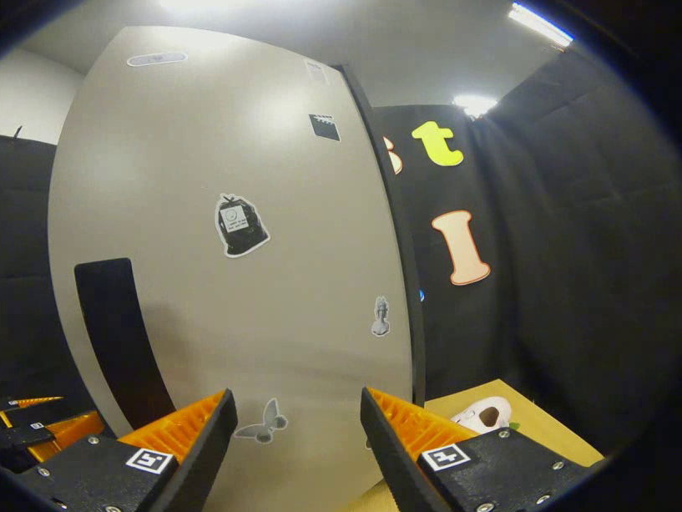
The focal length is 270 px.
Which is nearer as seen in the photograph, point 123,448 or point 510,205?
point 123,448

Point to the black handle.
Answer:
(115,334)

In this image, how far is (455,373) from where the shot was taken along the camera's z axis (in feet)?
2.725

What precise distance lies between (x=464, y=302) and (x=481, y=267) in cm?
16.3

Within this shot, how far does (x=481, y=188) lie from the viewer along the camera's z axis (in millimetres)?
982

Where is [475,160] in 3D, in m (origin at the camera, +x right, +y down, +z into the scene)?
(0.612, -0.479, 1.012)

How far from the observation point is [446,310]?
2.894 ft

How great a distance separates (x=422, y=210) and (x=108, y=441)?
1056 mm

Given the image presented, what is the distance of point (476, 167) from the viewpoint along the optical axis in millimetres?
1006

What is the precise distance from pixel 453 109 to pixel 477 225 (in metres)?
0.717

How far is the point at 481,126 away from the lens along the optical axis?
101.5 centimetres

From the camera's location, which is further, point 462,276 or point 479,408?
point 462,276

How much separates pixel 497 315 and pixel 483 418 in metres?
0.529

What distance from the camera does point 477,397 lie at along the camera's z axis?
0.630 m

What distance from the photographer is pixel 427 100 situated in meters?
1.109

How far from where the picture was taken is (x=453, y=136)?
1.051 meters

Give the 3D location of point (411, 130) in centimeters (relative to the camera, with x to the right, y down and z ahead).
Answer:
(34.1, -64.3, 106.8)

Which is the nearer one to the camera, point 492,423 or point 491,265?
point 492,423
